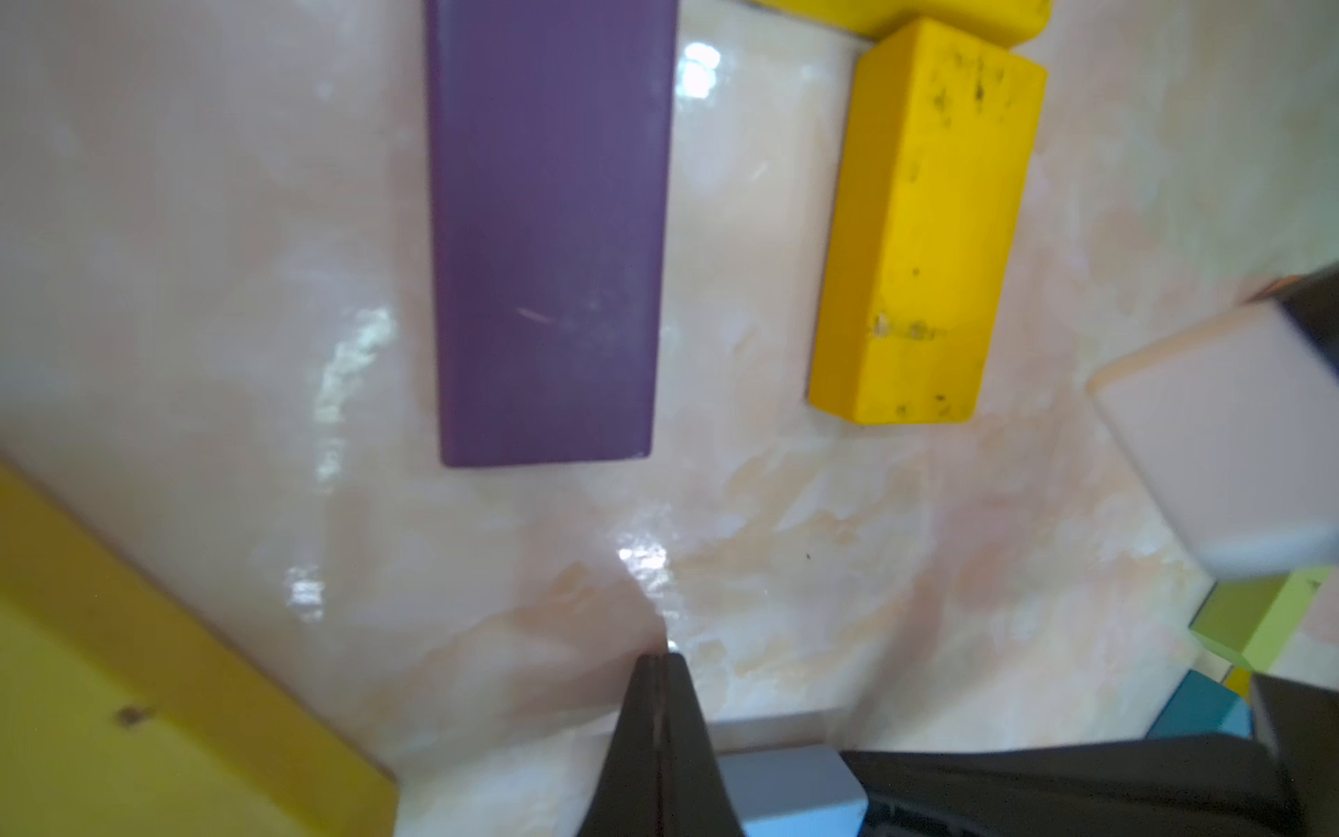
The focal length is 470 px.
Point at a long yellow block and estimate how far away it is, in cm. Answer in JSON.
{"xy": [146, 688], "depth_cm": 5.7}
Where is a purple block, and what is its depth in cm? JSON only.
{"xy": [546, 232], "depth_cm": 5.7}
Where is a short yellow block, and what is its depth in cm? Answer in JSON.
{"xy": [921, 232], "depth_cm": 7.7}
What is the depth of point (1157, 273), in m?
0.125
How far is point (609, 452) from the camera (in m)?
0.066
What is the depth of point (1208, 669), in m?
0.194
